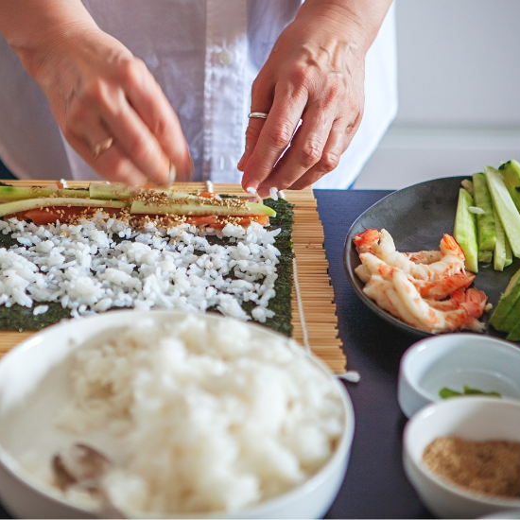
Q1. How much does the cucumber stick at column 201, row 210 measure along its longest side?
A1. About 105 mm.

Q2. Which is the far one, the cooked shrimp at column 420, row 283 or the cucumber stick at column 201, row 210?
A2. The cucumber stick, it's more distant.

